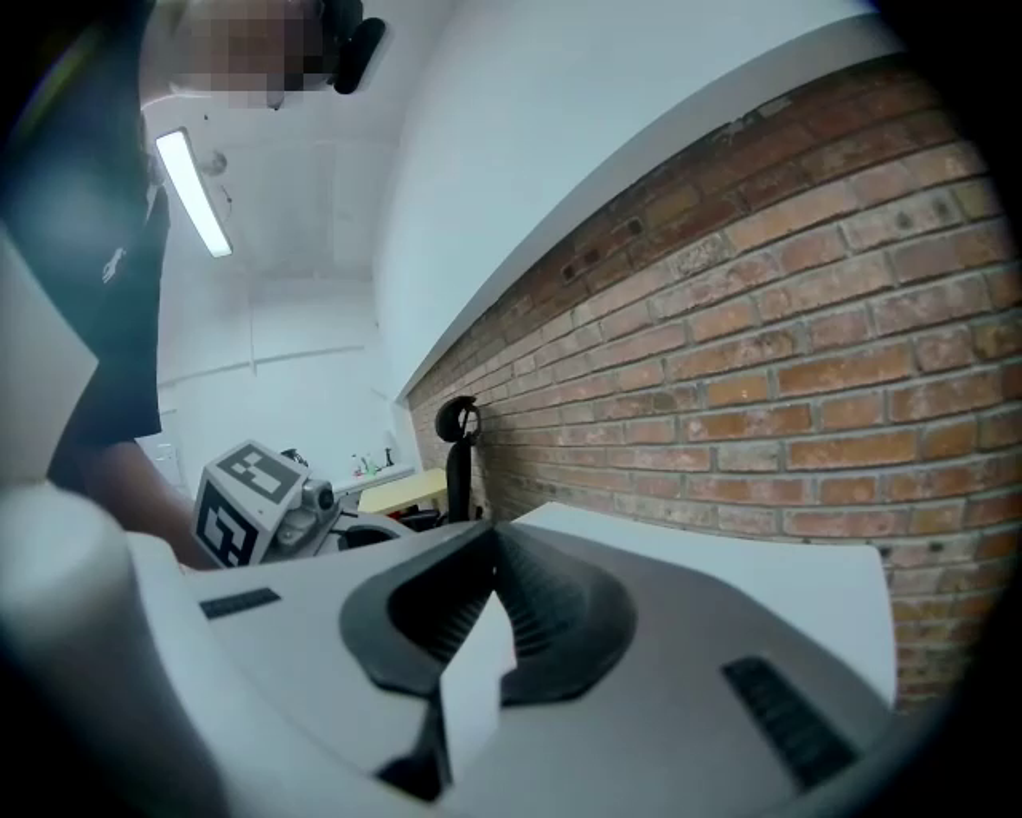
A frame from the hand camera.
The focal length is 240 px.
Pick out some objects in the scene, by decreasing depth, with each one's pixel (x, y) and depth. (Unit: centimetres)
- yellow desk: [431, 484], 135.2 cm
- black headset: [452, 417], 79.6 cm
- black office chair: [451, 420], 79.3 cm

